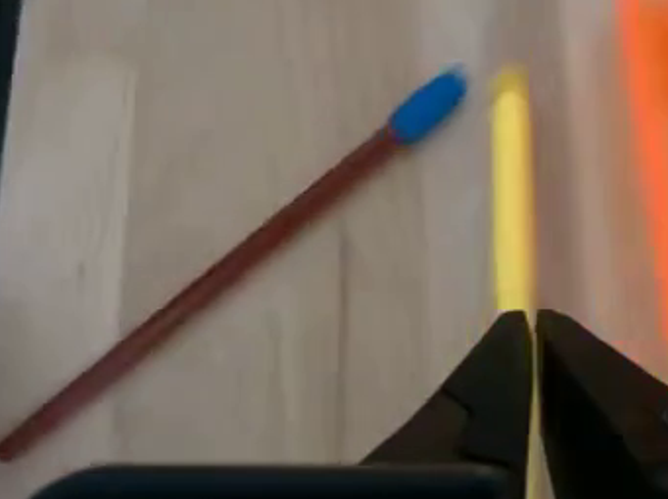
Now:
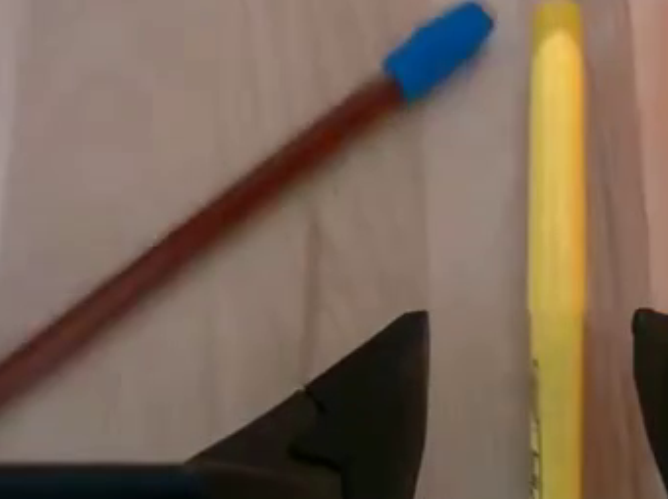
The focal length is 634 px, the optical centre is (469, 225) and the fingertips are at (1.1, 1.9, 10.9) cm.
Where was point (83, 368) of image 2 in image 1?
[181, 345]
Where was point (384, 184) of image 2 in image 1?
[394, 204]
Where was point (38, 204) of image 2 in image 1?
[152, 229]
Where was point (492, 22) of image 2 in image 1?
[464, 84]
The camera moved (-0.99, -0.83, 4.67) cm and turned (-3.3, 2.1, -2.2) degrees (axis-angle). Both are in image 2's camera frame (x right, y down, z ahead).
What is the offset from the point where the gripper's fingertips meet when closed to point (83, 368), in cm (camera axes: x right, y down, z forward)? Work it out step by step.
Match in image 1: (181, 345)
Lens distortion: small
With the camera's turn undone = (181, 345) rotated by (3.3, -2.1, 2.2) degrees = (151, 298)
Disparity in y = 298 - 368 = -70 px
Pixels from centre = 298 - 225 = 73 px
Depth = (focal length * move down - pixels from centre * move ahead) / disparity = (634 * (-0.83) - 73 * 4.67) / (-70) = (-526.22 - 340.91) / (-70) = -867.13 / (-70) = 12.4 cm
Right of the camera = (x - centre x) * depth / focal length = (83 - 469) * 12.4 / 634 = -7.5 cm
Down from the camera = (y - centre y) * depth / focal length = (368 - 225) * 12.4 / 634 = 2.8 cm
Offset = (right, down, depth) - fingertips = (-7.5, 2.8, 12.4) - (1.1, 1.9, 10.9) = (-8.6, 0.9, 1.5) cm
Between the fingers? no
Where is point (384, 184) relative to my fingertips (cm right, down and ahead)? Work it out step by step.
Match in image 1: (394, 204)
Lens distortion: small
With the camera's turn undone = (394, 204) rotated by (3.3, -2.1, 2.2) degrees = (372, 164)
Disparity in y = 164 - 184 = -20 px
Pixels from centre = 164 - 225 = -61 px
Depth = (focal length * move down - pixels from centre * move ahead) / disparity = (634 * (-0.83) - (-61) * 4.67) / (-20) = (-526.22 - (-284.87)) / (-20) = -241.35 / (-20) = 12.1 cm
Right of the camera = (x - centre x) * depth / focal length = (384 - 469) * 12.1 / 634 = -1.6 cm
Down from the camera = (y - centre y) * depth / focal length = (184 - 225) * 12.1 / 634 = -0.8 cm
Offset = (right, down, depth) - fingertips = (-1.6, -0.8, 12.1) - (1.1, 1.9, 10.9) = (-2.7, -2.7, 1.2) cm
Between the fingers? no
